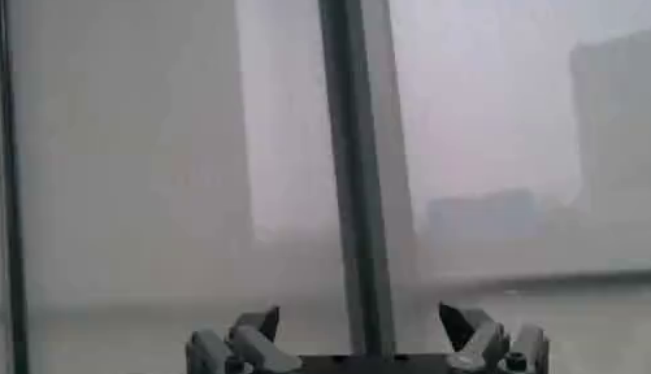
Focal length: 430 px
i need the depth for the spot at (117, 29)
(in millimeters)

~1266 millimetres

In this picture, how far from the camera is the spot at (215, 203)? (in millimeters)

~1094 millimetres

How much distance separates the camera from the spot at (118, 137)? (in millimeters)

~1242 millimetres

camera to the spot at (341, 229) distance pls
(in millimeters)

~956 millimetres

